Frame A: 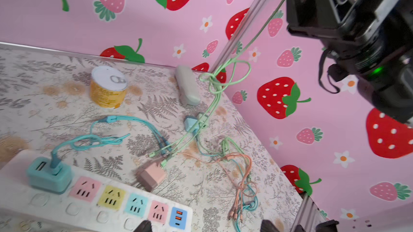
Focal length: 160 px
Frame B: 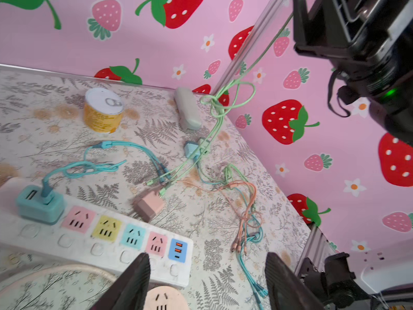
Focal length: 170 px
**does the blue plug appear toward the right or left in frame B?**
left

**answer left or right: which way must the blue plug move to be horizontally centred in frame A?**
right

